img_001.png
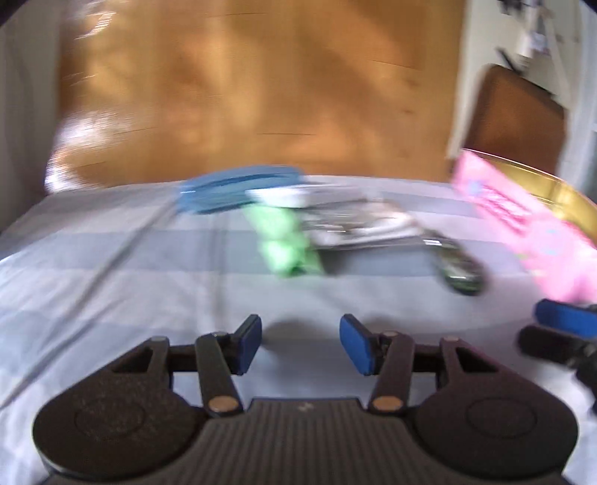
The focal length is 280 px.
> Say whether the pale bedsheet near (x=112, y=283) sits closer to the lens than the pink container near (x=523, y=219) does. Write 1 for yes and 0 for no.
1
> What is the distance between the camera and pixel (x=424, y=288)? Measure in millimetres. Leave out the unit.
210
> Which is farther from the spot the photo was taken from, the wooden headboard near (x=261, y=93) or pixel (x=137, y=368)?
wooden headboard near (x=261, y=93)
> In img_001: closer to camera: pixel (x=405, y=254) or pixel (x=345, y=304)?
pixel (x=345, y=304)
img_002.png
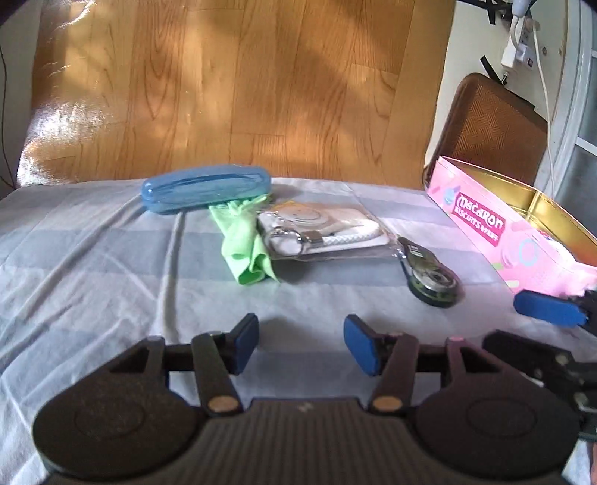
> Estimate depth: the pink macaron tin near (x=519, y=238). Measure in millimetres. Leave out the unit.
232
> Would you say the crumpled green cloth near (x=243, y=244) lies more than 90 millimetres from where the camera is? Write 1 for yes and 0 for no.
1
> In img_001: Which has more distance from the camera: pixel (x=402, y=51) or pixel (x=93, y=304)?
pixel (x=402, y=51)
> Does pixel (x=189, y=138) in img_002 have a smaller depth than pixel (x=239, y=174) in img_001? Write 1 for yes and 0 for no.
0
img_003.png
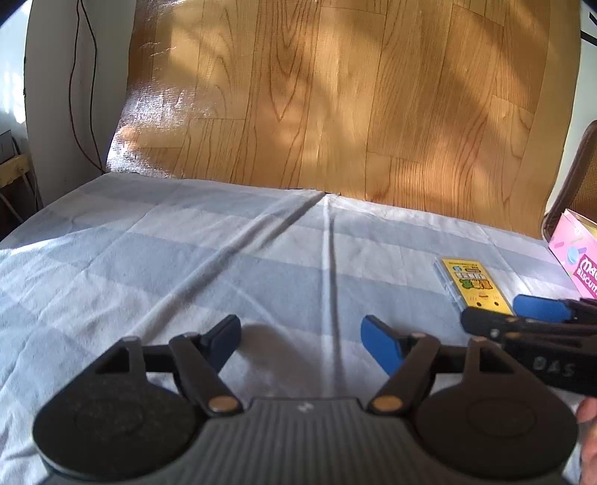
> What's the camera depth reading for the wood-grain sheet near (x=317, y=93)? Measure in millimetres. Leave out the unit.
340
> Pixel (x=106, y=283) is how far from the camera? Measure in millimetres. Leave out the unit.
171
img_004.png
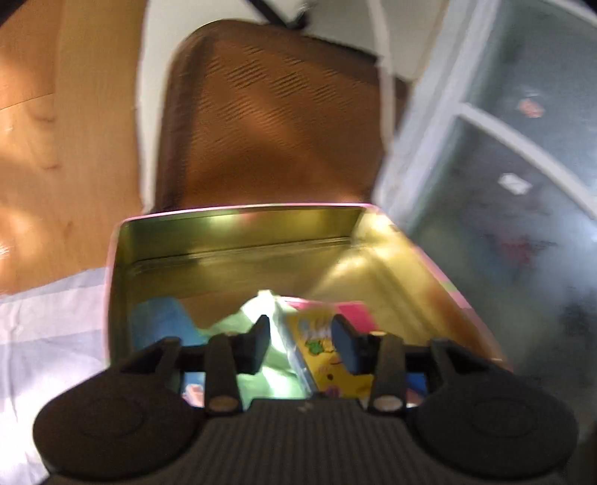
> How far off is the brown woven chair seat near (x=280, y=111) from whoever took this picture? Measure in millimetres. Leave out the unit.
285
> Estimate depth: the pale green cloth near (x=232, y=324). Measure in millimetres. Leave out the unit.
255
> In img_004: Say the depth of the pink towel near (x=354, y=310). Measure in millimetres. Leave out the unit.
290
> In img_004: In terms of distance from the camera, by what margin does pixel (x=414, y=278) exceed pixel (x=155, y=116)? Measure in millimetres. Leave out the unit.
81
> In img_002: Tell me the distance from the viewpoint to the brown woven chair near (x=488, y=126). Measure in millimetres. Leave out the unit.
432
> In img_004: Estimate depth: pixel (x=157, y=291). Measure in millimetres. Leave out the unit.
256
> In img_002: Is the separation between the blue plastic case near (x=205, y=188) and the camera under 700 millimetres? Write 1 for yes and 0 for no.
1
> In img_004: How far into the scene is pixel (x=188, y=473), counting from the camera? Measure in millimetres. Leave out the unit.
37
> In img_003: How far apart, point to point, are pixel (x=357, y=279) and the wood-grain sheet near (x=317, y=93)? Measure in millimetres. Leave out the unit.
278
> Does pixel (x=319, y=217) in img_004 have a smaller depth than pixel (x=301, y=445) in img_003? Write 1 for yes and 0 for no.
0
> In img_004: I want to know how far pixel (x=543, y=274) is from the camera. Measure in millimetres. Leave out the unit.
288
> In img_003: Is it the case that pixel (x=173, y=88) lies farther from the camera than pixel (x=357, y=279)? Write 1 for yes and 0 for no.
1
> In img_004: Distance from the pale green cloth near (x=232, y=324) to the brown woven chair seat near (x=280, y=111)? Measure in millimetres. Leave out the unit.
235
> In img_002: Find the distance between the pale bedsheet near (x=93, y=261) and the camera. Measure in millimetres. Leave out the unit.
181
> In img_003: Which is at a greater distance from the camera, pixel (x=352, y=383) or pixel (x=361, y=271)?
pixel (x=361, y=271)
